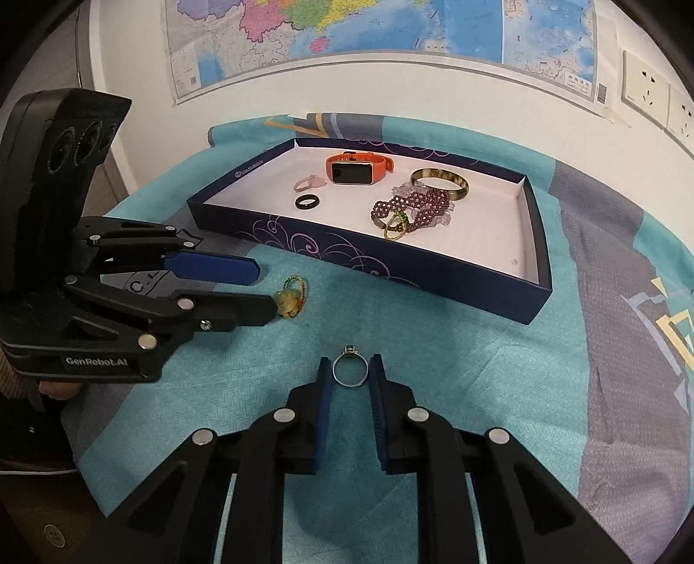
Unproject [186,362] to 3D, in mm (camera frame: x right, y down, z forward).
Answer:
(-97, 37, 135)

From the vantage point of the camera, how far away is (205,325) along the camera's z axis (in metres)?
0.105

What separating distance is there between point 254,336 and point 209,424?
0.057 meters

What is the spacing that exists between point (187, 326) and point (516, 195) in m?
0.313

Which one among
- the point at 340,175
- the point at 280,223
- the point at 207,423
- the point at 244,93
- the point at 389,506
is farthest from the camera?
the point at 244,93

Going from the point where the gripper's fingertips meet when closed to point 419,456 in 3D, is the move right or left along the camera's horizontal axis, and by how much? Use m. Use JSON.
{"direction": "right", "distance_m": 0.020}

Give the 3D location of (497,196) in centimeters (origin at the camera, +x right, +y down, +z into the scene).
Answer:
(15.9, -11.0, 23.5)

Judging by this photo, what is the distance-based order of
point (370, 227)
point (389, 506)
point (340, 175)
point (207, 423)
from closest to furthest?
point (389, 506) < point (207, 423) < point (370, 227) < point (340, 175)

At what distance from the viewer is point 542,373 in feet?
0.375

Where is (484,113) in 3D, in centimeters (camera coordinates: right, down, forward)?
(18.4, -25.3, 25.8)

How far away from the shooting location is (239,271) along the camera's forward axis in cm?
15.6

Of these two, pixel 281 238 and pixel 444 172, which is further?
pixel 444 172

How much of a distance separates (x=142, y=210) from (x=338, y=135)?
330mm

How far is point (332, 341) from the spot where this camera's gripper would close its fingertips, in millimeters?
21

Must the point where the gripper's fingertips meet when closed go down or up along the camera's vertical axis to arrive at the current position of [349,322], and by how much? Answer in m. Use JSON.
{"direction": "up", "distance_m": 0.024}

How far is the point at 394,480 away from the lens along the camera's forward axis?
9.2cm

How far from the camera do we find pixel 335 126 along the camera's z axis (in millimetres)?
363

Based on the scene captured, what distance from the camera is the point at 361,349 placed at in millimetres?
136

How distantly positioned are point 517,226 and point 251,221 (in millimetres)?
228

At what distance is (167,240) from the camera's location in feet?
0.420

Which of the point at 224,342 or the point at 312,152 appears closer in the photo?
the point at 224,342

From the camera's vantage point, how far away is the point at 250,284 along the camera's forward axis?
0.172 meters

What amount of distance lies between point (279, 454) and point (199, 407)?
79 millimetres

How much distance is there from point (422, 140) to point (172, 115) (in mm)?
737

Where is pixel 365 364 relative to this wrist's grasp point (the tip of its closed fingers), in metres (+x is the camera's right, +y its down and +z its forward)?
(0.008, -0.005, 0.001)

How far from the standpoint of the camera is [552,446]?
0.285 ft
